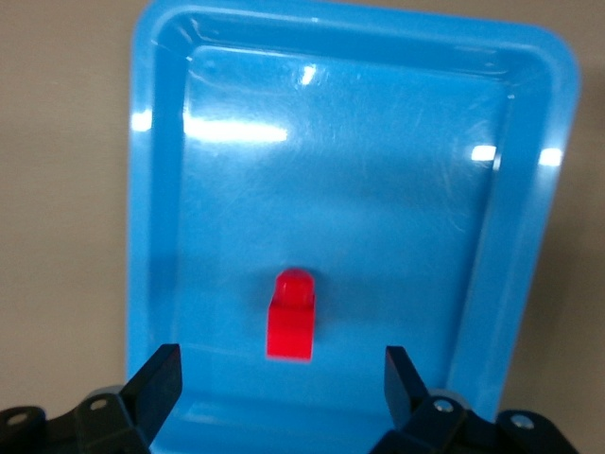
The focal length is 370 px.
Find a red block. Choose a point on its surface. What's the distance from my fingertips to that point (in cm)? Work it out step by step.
Where the fingertips would meet: at (282, 369), depth ≈ 16.4 cm
Red block: at (292, 314), depth ≈ 23.8 cm
Ahead = object depth - fingertip depth = 23.8 - 16.4 = 7.4 cm
Right of the fingertips ≈ 0.2 cm
Down from the fingertips ≈ -0.8 cm
Total distance = sqrt(ahead^2 + right^2 + down^2) = sqrt(7.4^2 + 0.2^2 + (-0.8)^2) = 7.4 cm
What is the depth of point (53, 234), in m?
0.269
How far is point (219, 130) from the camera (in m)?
0.248
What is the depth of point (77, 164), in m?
0.257
